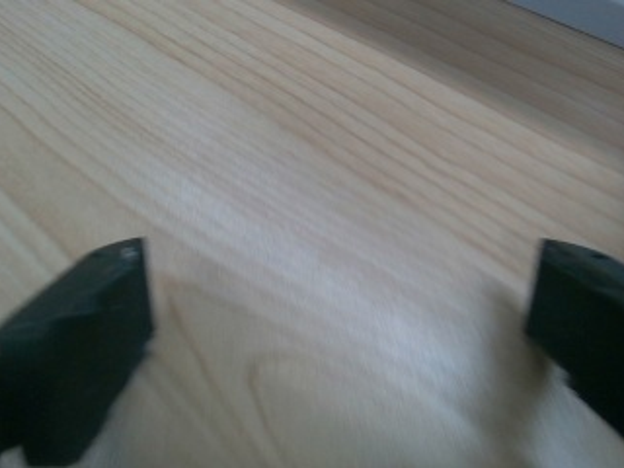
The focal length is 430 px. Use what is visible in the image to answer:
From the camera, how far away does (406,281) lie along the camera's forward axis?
0.107 meters

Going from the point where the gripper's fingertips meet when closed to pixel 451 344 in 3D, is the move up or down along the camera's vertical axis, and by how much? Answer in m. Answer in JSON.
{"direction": "down", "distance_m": 0.019}

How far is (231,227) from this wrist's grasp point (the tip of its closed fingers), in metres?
0.029

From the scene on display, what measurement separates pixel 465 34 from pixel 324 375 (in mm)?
125

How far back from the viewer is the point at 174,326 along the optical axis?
10.1 cm

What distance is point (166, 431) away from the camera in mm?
91

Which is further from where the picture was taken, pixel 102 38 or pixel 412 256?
pixel 102 38

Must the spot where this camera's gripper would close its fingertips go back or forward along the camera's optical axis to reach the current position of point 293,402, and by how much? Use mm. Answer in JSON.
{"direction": "back", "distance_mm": 19}

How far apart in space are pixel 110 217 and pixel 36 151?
1.40 inches

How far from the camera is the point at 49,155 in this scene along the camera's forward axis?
0.124m

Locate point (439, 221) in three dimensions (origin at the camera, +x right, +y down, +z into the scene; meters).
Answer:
(0.034, -0.003, 0.115)

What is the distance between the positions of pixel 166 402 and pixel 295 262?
44mm

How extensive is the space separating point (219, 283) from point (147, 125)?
0.058 meters

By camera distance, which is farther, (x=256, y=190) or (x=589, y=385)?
(x=256, y=190)

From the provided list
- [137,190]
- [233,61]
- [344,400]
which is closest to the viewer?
[344,400]

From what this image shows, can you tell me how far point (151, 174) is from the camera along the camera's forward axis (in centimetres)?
12.1

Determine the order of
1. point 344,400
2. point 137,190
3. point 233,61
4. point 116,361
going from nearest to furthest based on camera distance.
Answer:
point 116,361
point 344,400
point 137,190
point 233,61

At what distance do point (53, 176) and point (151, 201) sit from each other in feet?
0.102

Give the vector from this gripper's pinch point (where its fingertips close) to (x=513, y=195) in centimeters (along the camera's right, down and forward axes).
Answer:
(5.0, -1.7, 0.6)

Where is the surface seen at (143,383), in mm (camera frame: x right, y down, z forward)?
(-38, 34, 95)

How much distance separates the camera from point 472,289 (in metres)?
0.106

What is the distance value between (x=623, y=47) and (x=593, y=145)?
47 millimetres

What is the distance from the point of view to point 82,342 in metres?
0.062

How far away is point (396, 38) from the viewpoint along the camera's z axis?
147 mm

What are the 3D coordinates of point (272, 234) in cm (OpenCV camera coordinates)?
(-1.1, 0.0, 11.3)

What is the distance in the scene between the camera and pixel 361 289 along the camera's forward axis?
106 millimetres
